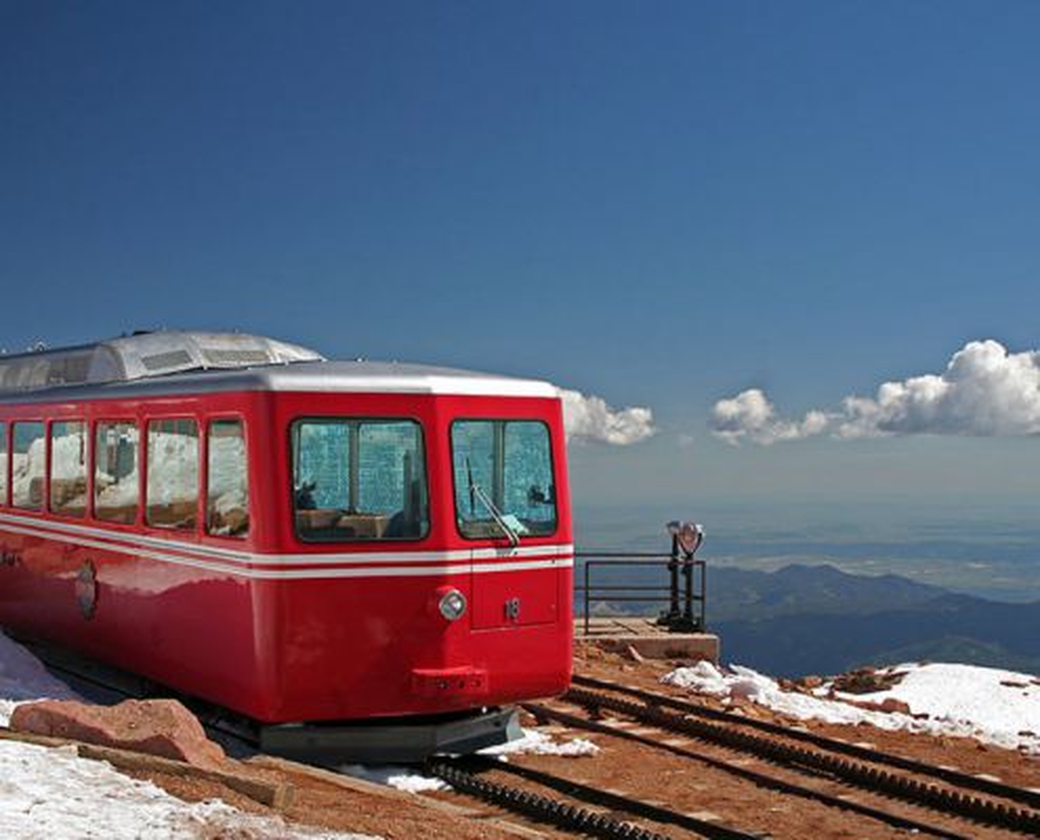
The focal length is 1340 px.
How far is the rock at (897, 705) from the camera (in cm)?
1575.8
